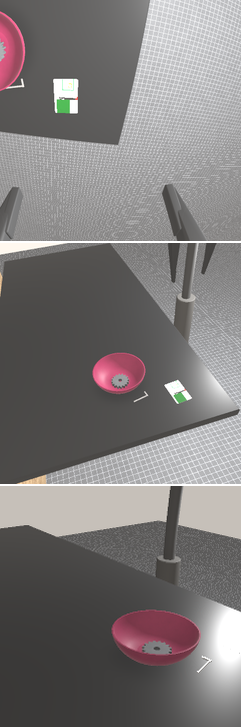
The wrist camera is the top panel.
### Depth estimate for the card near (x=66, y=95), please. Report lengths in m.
0.44 meters

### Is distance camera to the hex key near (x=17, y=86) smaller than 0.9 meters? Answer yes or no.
yes

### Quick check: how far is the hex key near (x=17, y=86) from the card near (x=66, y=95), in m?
0.11 meters

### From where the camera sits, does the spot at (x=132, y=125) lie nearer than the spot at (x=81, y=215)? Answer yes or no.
yes

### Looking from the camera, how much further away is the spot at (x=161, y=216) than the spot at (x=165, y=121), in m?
0.85 meters

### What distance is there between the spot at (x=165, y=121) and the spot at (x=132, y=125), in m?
0.28 meters

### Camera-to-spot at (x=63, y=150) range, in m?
1.73 meters

